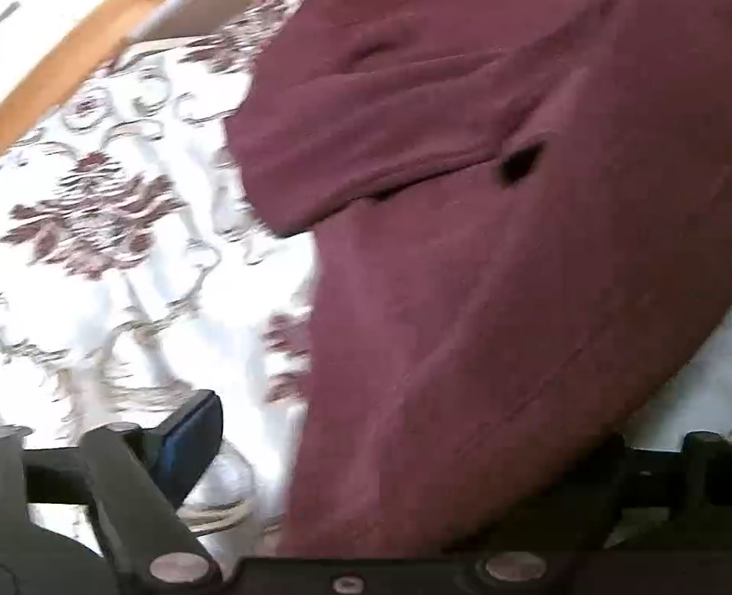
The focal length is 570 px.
Along the viewing direction, how far away is the point at x=266, y=236 in inches? Format: JSON
=> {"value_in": 14.4}
What distance is the point at x=4, y=273 from the camera at in inches? Format: JSON
=> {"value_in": 15.3}
The point at x=220, y=194 vs the point at x=96, y=299: is the first one farther from the camera? Format: JSON
=> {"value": true}
Let me know the depth of the point at x=5, y=0. [inches] Format: JSON
=> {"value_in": 22.1}
